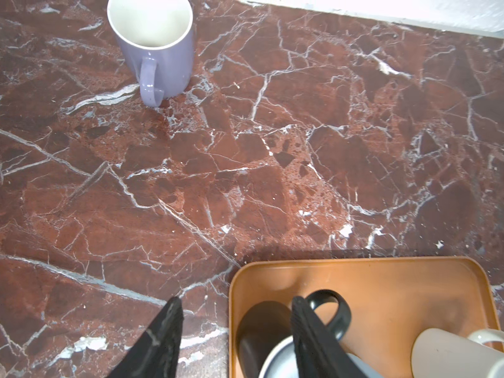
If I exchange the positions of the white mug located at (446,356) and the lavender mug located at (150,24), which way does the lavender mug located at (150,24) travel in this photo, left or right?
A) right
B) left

A)

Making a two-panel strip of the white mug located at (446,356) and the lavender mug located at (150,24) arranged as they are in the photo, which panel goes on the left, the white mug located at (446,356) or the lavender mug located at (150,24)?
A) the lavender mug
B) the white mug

A)

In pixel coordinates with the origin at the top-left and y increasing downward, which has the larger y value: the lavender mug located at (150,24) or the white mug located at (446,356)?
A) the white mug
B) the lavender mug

A)

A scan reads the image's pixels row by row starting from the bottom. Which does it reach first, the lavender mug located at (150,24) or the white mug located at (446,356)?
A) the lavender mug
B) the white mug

B)

